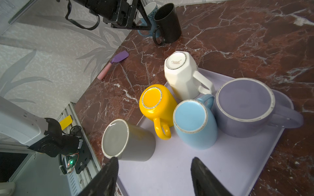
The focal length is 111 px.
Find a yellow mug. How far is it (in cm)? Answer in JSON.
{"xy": [156, 103], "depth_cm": 23.8}
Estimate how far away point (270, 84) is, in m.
0.241
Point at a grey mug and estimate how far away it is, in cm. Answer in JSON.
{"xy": [129, 140], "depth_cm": 21.6}
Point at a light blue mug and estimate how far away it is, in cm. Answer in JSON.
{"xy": [193, 122], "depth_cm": 18.1}
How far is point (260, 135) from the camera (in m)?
0.212
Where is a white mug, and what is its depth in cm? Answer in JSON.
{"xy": [180, 76], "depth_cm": 23.7}
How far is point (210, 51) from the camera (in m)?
0.348
